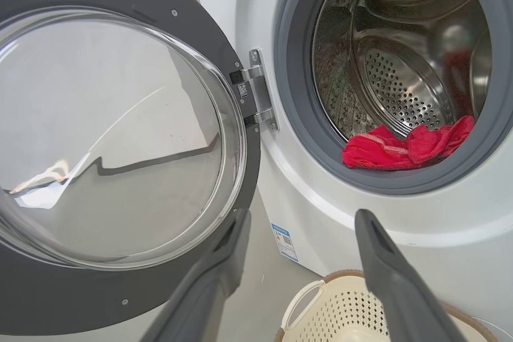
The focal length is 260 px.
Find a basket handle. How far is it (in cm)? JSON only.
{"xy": [319, 283], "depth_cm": 44.9}
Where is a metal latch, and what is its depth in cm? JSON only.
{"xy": [252, 74], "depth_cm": 44.5}
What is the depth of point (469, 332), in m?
0.35
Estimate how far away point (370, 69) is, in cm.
66.8
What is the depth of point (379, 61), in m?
0.65
